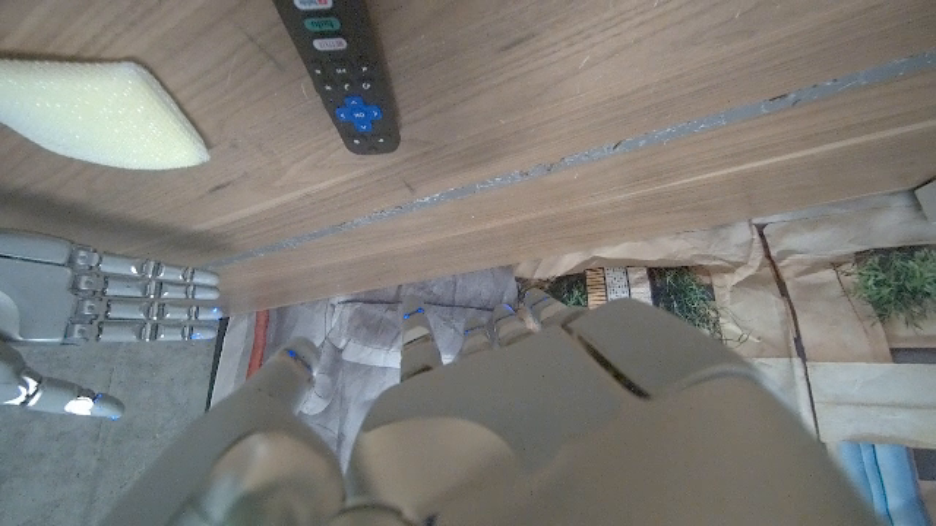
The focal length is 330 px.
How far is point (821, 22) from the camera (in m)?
0.192
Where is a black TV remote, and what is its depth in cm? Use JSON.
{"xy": [329, 28], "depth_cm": 15.5}
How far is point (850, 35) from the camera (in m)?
0.202
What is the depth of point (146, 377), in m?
0.706
